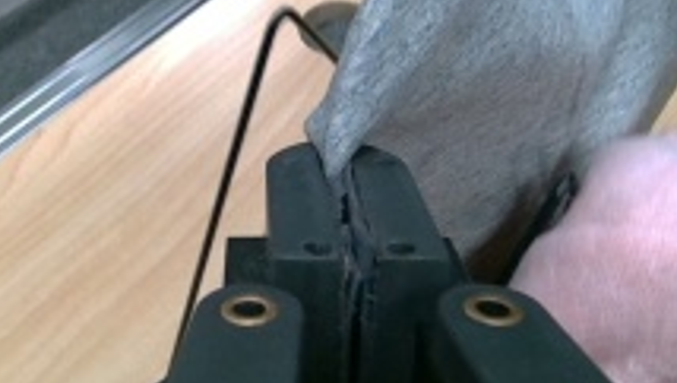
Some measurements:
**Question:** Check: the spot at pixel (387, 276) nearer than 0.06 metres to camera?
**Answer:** no

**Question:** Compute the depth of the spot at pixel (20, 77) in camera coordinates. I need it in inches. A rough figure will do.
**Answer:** 47 inches

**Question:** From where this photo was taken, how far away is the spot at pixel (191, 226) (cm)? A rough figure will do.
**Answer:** 36 centimetres

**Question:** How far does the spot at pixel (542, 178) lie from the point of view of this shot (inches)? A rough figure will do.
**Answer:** 7 inches

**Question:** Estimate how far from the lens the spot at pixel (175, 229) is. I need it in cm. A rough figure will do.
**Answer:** 36 centimetres

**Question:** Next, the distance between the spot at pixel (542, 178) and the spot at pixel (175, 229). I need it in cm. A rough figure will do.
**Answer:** 23 centimetres

